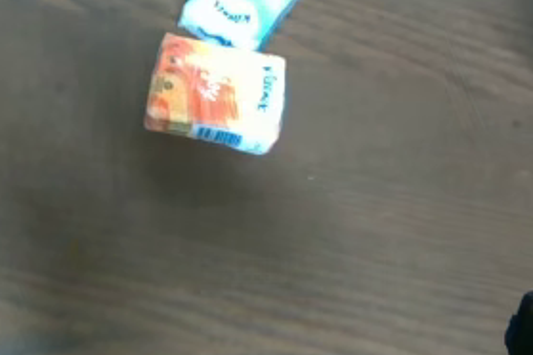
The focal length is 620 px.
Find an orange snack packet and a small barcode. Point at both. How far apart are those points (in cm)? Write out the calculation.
Orange snack packet: pixel (214, 102), depth ≈ 34.3 cm
Small barcode: pixel (228, 138), depth ≈ 34.7 cm
Difference across the image ≈ 2.1 cm
Depth difference = 34.7 - 34.3 = 0.4 cm
Total distance = √(difference across the image² + depth difference²) = √(2.1² + 0.4²) = 2.1 cm
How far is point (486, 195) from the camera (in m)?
0.381
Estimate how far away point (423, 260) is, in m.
0.353
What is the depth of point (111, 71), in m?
0.370
